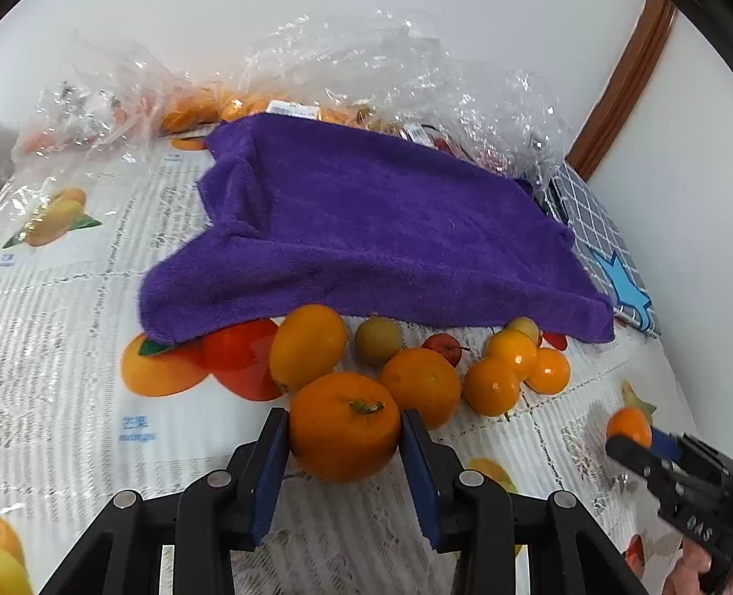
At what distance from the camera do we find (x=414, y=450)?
3.49 inches

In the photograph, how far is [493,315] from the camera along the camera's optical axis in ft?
0.697

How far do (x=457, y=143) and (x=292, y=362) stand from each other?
0.375 meters

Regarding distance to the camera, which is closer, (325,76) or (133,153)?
(133,153)

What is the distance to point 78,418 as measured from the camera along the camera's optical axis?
3.63 inches

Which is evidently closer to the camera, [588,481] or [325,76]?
[588,481]

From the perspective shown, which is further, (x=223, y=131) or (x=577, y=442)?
(x=223, y=131)

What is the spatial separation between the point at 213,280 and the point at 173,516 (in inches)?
4.09

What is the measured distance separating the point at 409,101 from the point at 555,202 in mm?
251

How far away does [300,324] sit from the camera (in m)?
0.138

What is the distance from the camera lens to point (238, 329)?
15.3 centimetres

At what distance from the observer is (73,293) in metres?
0.127

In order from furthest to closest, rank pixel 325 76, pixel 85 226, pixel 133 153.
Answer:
pixel 325 76 > pixel 133 153 > pixel 85 226

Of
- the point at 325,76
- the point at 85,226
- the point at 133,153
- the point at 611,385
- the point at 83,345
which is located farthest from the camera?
the point at 325,76

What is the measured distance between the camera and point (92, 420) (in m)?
0.095

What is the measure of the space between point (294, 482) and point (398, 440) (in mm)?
49

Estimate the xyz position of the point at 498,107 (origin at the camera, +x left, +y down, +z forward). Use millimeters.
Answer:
(-185, -267, 368)

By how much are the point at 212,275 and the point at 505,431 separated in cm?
18.1

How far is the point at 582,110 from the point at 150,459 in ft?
2.860

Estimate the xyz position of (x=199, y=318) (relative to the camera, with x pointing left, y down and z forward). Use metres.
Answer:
(0.079, 0.009, 0.139)

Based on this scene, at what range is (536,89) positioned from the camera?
0.308 m

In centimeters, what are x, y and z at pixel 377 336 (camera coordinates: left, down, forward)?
(-0.6, 1.9, 16.0)

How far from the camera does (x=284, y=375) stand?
0.131 metres
